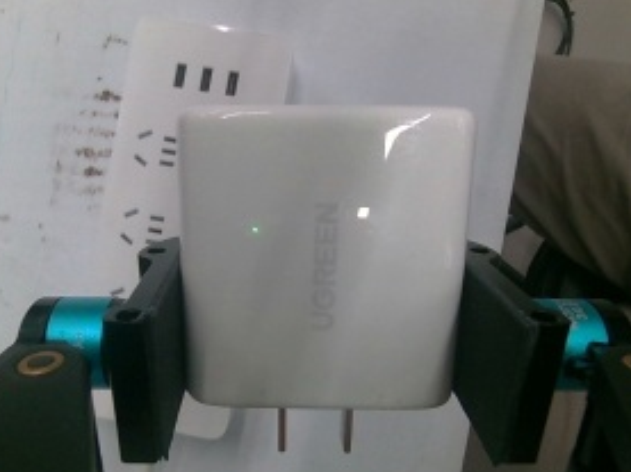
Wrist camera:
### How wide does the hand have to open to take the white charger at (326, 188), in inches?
2.0 inches.

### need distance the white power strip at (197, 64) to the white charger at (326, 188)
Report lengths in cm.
20.1 centimeters.

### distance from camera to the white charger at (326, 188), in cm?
8.3 centimeters.

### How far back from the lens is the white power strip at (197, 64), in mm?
256 millimeters.

